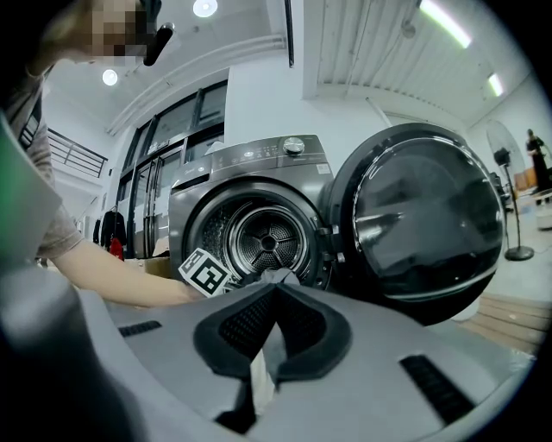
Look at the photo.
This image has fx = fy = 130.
(1) how much further is pixel [159, 217] than pixel [300, 167] from the cam
Report lengths in inches. Leave out the unit.
Solution: 57.8
(2) Which of these two is further from the camera: pixel [384, 257], pixel [218, 117]?
Solution: pixel [218, 117]
(3) Report the point-to-point distance between pixel [202, 319] and pixel [384, 257]. Report lengths in inches. Leave out the unit.
Solution: 10.9
(4) Please verify whether the lens is less than 0.85 in from pixel [202, 319]. Yes or no?
Solution: No.
(5) Is pixel [305, 263] or pixel [308, 172] the nearer one?
Solution: pixel [308, 172]
